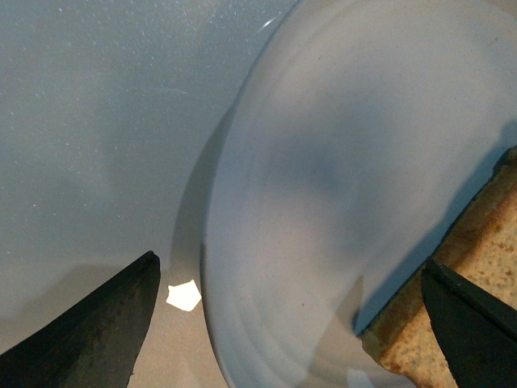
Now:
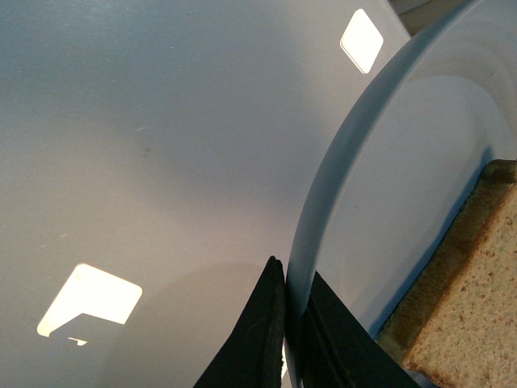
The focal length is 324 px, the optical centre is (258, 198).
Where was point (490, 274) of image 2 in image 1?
moved
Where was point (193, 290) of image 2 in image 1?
out of view
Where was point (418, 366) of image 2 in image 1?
moved
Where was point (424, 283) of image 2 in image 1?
moved
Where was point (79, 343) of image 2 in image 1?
out of view
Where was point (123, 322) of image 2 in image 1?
out of view
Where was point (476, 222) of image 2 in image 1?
moved
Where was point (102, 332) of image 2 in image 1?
out of view
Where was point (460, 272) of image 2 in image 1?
moved
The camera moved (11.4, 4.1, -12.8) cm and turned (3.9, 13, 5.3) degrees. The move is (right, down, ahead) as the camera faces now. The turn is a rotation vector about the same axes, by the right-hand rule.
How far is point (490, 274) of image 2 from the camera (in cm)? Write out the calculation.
In image 1: it moved, so can't triangulate
Depth by eye ≈ 14.2 cm
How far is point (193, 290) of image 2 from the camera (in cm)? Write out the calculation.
In image 1: out of view, so can't triangulate
Depth by eye ≈ 29.7 cm
